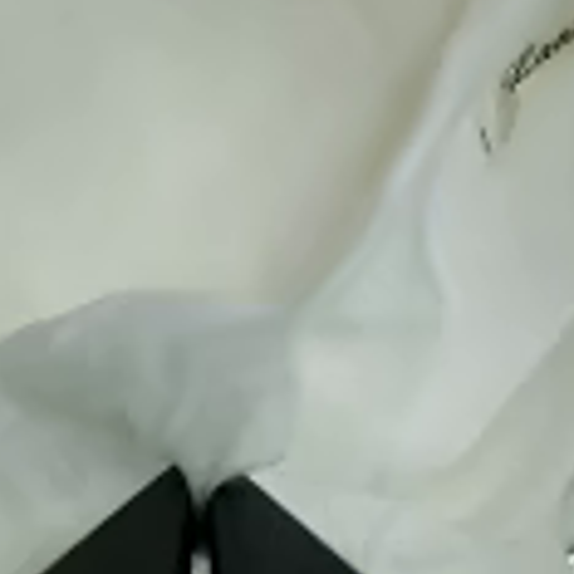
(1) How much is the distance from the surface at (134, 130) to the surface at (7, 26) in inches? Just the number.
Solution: 1.4
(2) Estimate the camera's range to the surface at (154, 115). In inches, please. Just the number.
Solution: 10.6
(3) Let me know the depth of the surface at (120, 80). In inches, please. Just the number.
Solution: 10.4
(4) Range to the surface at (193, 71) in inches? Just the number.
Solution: 10.7
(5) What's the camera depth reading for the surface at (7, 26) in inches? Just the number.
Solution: 9.9
